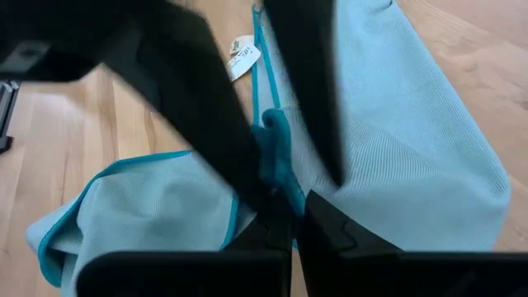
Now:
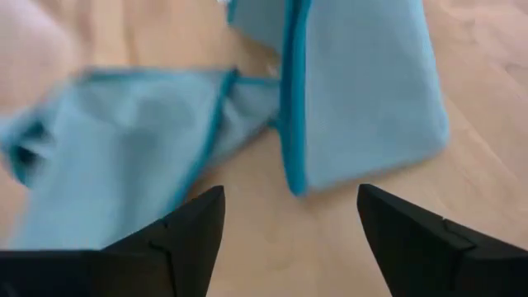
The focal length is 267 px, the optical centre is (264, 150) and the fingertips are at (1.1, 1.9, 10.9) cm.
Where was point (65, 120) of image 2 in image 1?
[92, 215]
